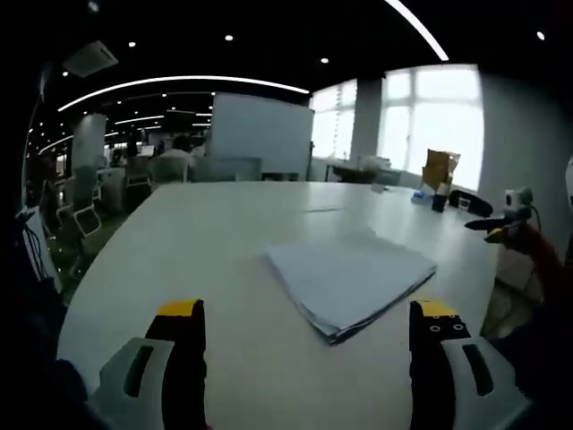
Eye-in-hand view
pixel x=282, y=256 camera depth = 327 mm
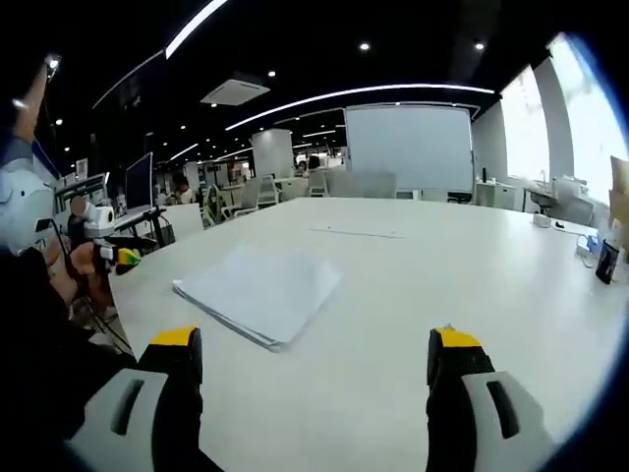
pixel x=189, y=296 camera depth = 313 mm
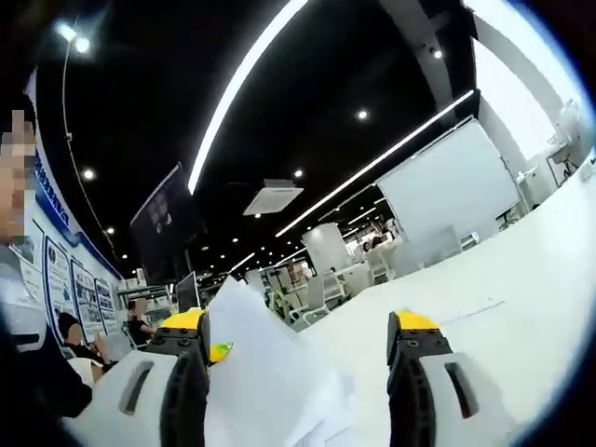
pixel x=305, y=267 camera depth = 5109 mm
